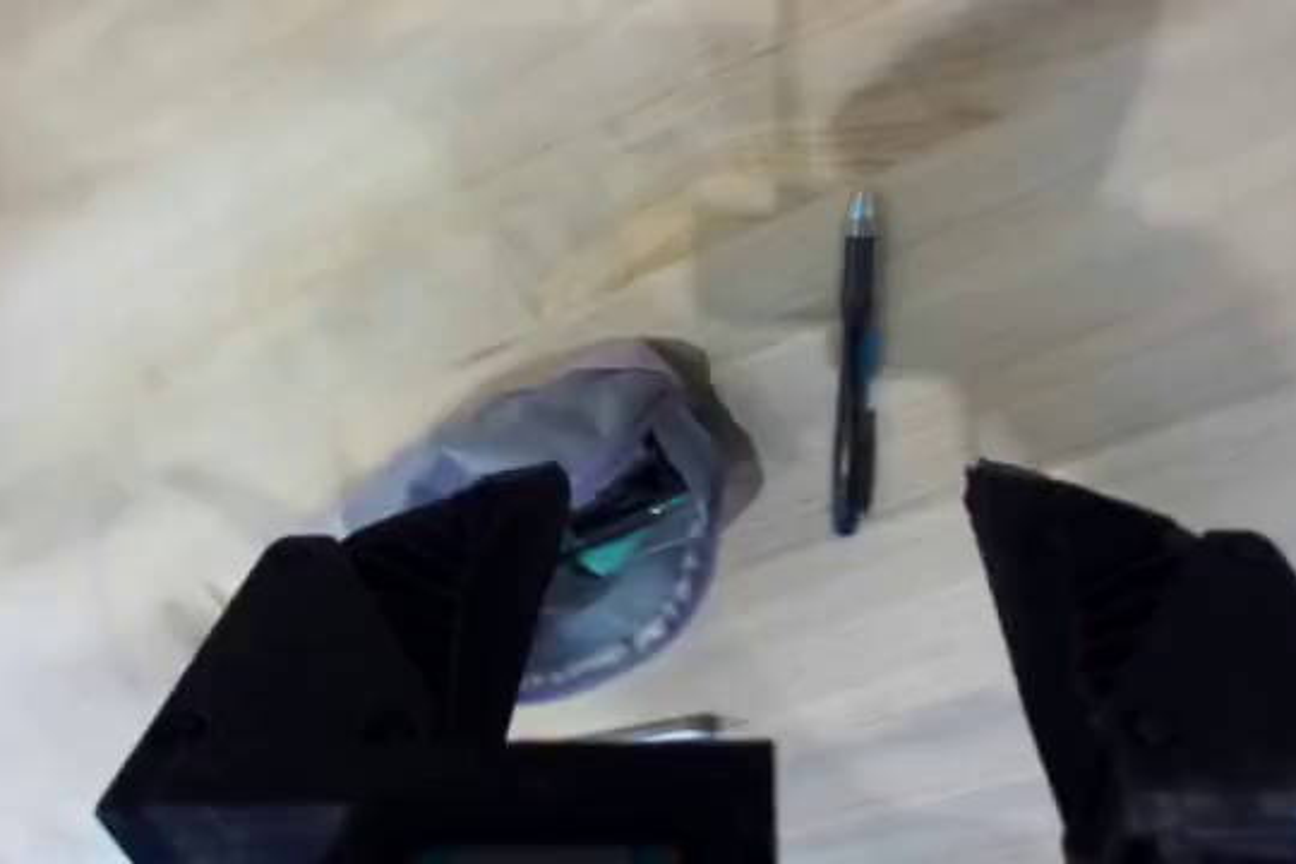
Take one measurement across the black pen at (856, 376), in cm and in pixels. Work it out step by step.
Real size ≈ 14.1 cm
Edge pixels: (851, 534), (864, 193)
Apparent size = √((864 − 851)² + (534 − 193)²) = 341 px
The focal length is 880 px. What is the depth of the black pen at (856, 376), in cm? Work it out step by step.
Distance = focal length × real size / apparent size = 880 × 14.1 / 341 = 36.4 cm
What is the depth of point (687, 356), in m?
0.368
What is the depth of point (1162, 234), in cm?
31.9
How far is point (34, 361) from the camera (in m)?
0.428
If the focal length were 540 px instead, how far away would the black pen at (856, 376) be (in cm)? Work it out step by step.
Distance = focal length × real size / apparent size = 540 × 14.1 / 341 = 22.3 cm
